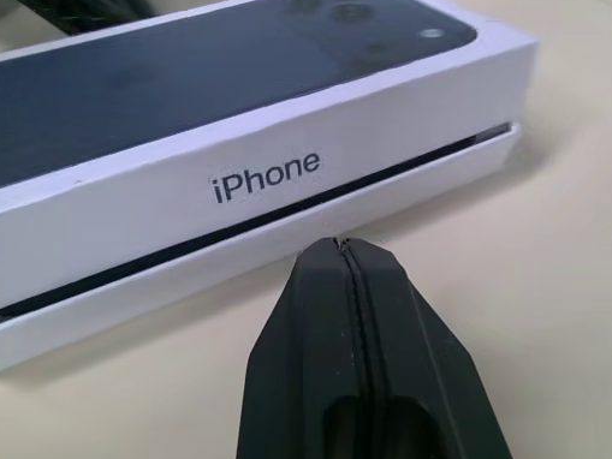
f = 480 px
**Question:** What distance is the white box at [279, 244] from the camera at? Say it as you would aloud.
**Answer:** One hundred twenty-eight millimetres

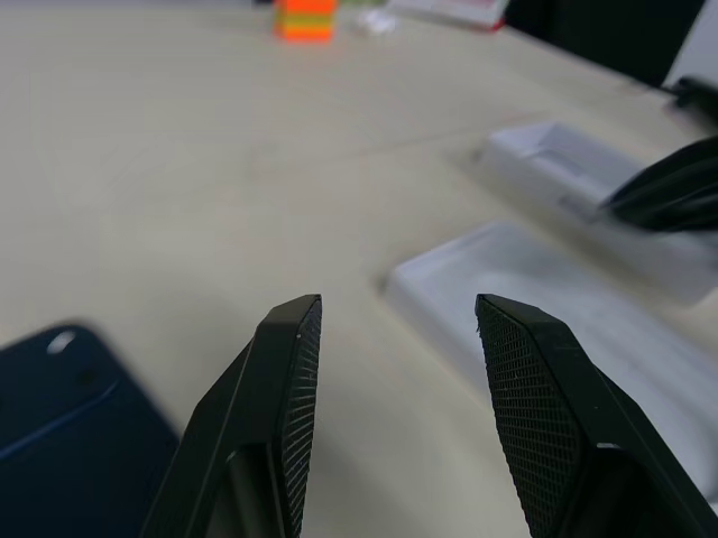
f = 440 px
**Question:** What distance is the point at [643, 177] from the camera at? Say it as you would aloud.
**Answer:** One hundred seventy-eight millimetres

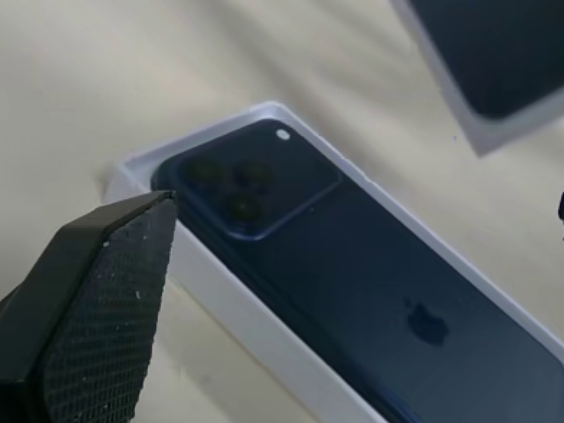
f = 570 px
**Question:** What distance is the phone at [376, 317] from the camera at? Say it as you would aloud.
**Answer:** One hundred eighty-three millimetres

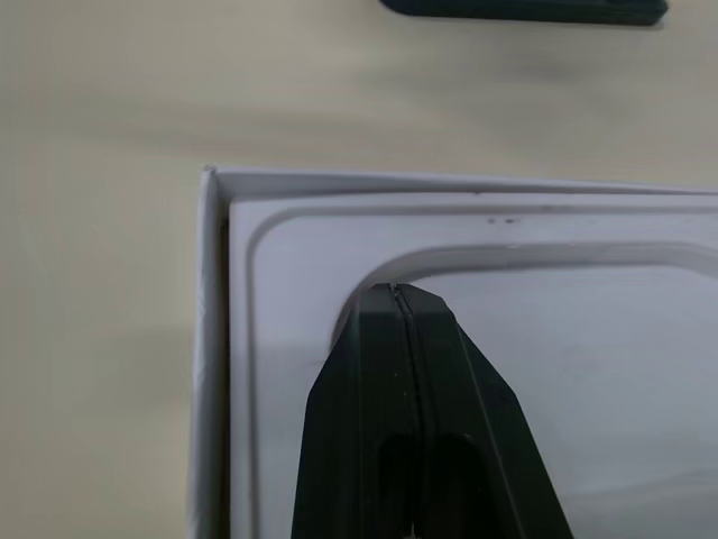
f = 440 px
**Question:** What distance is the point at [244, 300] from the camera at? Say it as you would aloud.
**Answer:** Ninety-two millimetres

